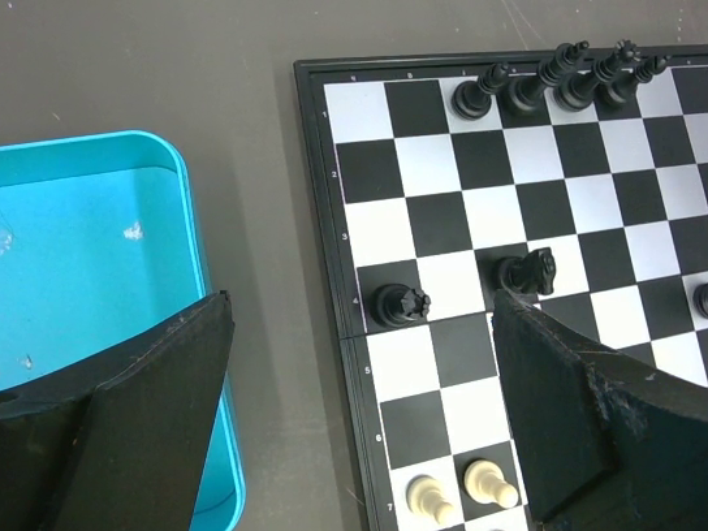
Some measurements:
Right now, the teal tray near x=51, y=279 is 19.2 cm from the gripper tips.
